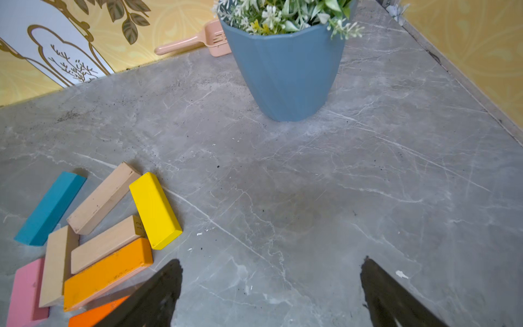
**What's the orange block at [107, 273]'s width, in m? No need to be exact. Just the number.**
0.03

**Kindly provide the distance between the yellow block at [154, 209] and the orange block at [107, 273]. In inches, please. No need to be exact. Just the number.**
3

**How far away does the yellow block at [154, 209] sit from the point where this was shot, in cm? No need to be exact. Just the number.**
22

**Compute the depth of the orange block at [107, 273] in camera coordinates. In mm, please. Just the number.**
200

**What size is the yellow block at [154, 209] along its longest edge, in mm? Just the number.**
92

